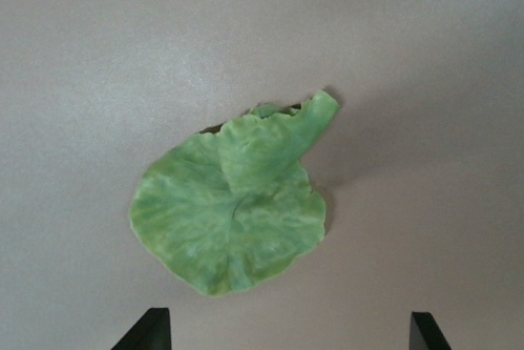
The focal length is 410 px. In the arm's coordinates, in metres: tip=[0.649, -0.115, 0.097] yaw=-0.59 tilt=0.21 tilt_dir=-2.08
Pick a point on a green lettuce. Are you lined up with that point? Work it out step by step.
Green lettuce: at (227, 209)
Spot straight below the gripper: (296, 234)
Error right in the picture ≈ -0.042 m
Error up in the picture ≈ 0.016 m
Picture right, in the arm's axes = (cos(yaw), sin(yaw)) = (cos(-0.59), sin(-0.59)) = (0.831, -0.556)
Picture up, in the arm's axes = (-sin(yaw), cos(yaw)) = (0.556, 0.831)
Move = error right × picture right + error up × picture up = -0.042 × (0.831, -0.556) + 0.016 × (0.556, 0.831) = (-0.026, 0.037) m
Target = tip + move = (0.649, -0.115) + (-0.026, 0.037) = (0.623, -0.078) m
Length of the move = √((-0.026)² + 0.037²) = 0.045 m
Lined up (within 0.02 m)? 0.045 ≥ 0.02, so no
